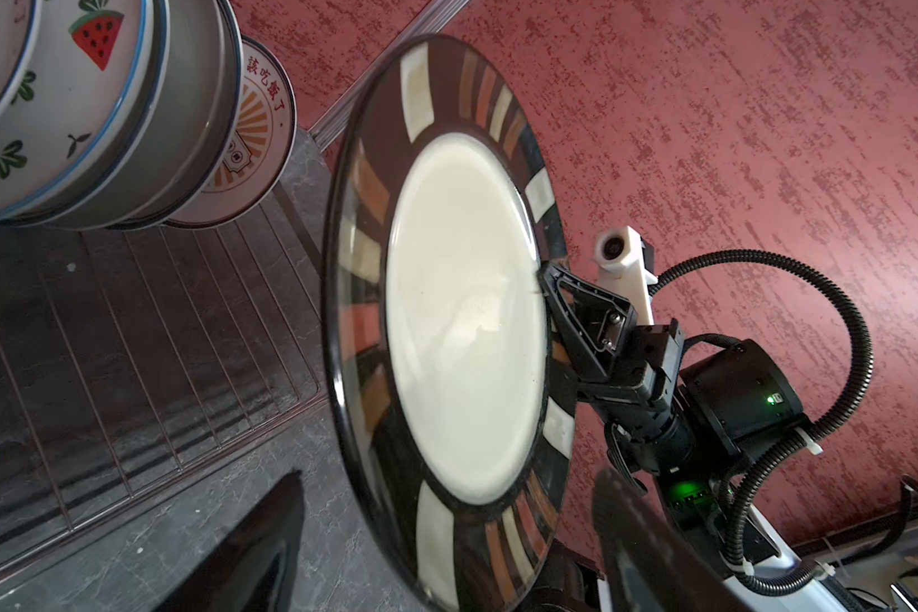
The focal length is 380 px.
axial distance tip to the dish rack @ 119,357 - 166 millimeters.
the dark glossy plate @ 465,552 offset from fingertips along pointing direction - 13 millimeters.
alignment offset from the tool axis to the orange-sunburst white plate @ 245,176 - Left by 188 millimeters, up by 6 millimeters.
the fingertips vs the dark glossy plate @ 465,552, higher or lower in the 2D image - Higher.
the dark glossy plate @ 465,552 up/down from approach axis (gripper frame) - Down by 50 millimeters.
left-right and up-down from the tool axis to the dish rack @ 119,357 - Left by 250 millimeters, down by 94 millimeters.
